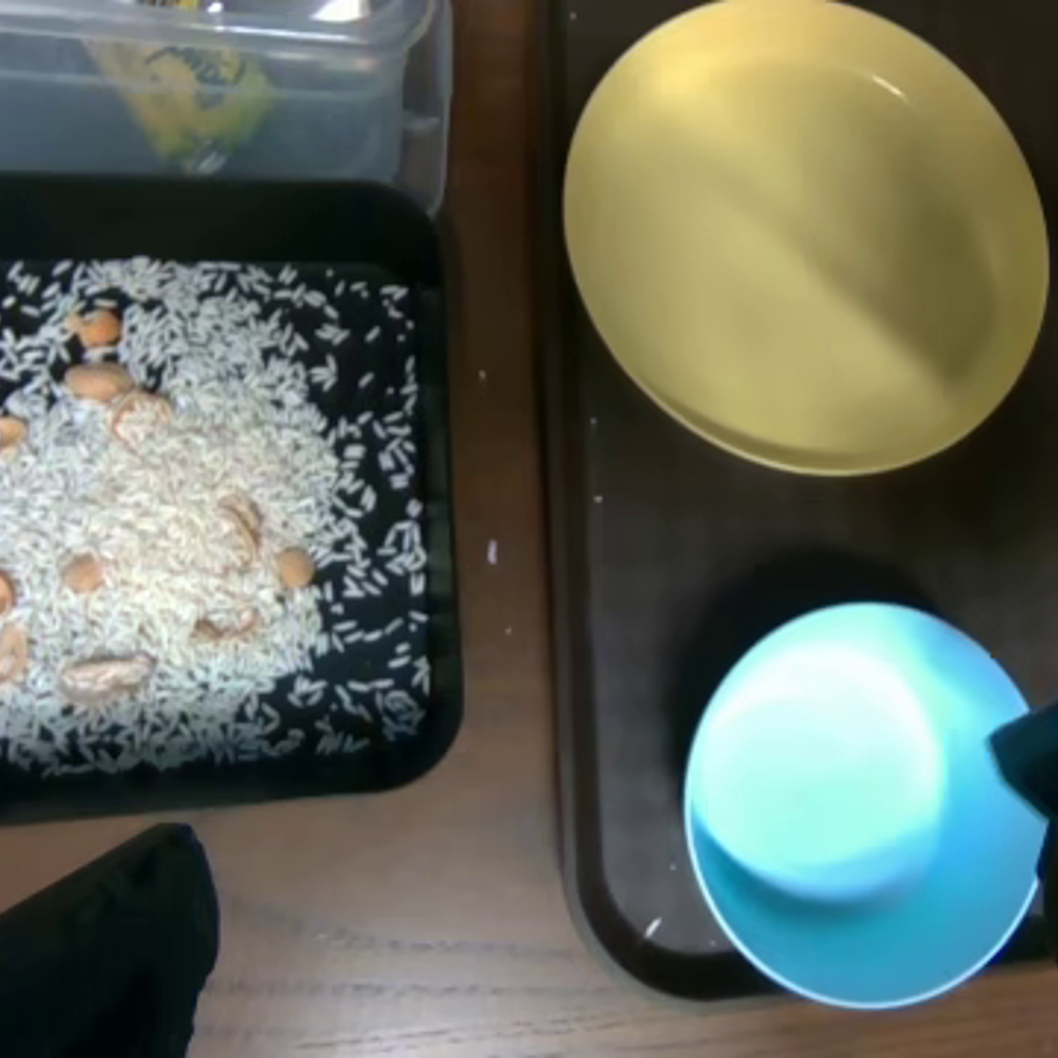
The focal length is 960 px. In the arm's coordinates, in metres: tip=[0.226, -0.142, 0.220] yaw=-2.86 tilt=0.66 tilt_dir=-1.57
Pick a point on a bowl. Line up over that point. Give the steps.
Bowl: at (868, 800)
Going straight down, the gripper lands at: (467, 749)
Error right in the picture ≈ 0.136 m
Error up in the picture ≈ -0.016 m
Picture right, in the arm's axes = (cos(yaw), sin(yaw)) = (cos(-2.86), sin(-2.86)) = (-0.961, -0.278)
Picture up, in the arm's axes = (-sin(yaw), cos(yaw)) = (0.278, -0.961)
Move = error right · picture right + error up · picture up = 0.136 · (-0.961, -0.278) + (-0.016) · (0.278, -0.961) = (-0.135, -0.022) m
Target = tip + move = (0.226, -0.142) + (-0.135, -0.022) = (0.091, -0.164) m
Distance to move = √((-0.135)² + (-0.022)²) = 0.137 m
Lined up before the move (within 0.02 m)? 0.137 ≥ 0.02, so no
